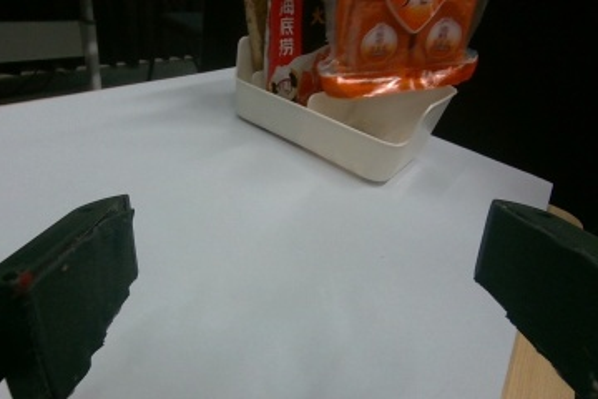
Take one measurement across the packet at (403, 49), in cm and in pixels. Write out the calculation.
Physical size ~ 14.0 cm
Endpoints: (331, 49), (469, 49)
Size in pixels = 469 - 331 = 138 px
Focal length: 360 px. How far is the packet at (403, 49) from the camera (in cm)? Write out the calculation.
Distance = focal length * physical size / size in pixels = 360 * 14.0 / 138 = 36.5 cm
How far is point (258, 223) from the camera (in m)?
0.300
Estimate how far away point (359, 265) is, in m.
0.281
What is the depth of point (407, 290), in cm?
26.8
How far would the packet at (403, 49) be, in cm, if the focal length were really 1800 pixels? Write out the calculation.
Distance = focal length * physical size / size in pixels = 1800 * 14.0 / 138 = 182.6 cm
